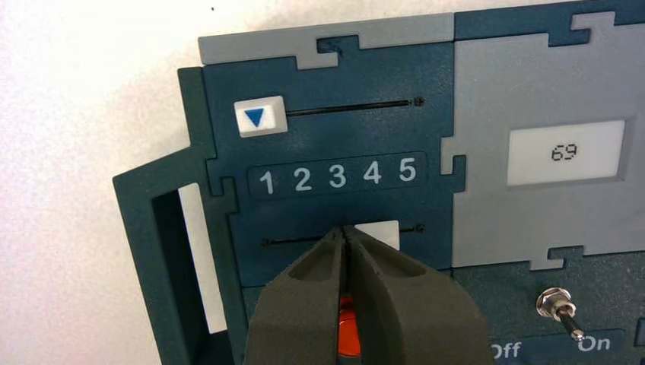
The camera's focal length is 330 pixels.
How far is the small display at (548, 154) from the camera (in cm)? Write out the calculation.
Physical size ≈ 4.8 cm
Edges: (508, 158), (620, 148)
Apparent size = sqrt((620 - 508)^2 + (158 - 148)^2) = 112 px
Distance from the camera = focal length * physical size / apparent size = 330 * 4.8 / 112 = 14.1 cm
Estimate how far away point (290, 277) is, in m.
0.089
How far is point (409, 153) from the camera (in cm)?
13.9
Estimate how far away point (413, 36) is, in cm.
12.7
